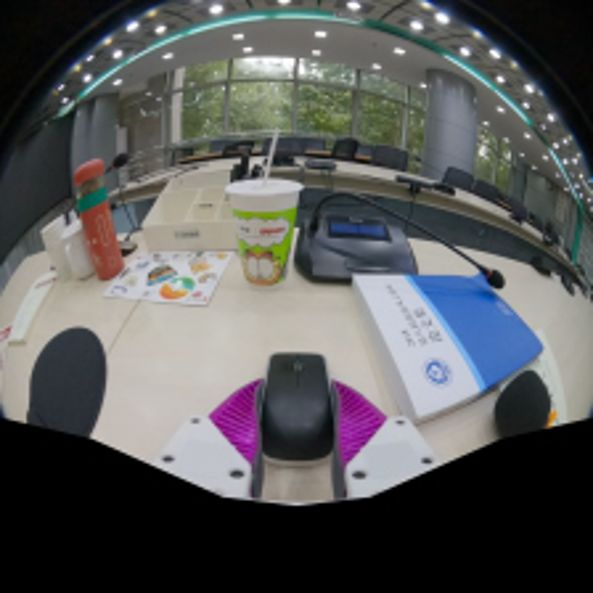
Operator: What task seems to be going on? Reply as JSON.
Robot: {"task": "gripping or moving a computer mouse", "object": "black computer mouse", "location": "table"}
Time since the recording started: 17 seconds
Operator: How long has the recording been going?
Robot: 17 seconds
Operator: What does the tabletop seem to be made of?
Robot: It seems to be made of pale wood or a wood-look laminate.
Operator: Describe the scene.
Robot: A gripper is at a pale table in a large meeting room with rows of desks and dark chairs. On the table are a paper cup with a straw, a desk microphone, a thick book, an orange-red bottle and a beige organiser. Trees show through the big windows behind.
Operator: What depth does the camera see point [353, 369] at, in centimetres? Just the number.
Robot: 22.1
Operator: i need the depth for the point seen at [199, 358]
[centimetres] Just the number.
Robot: 22.0
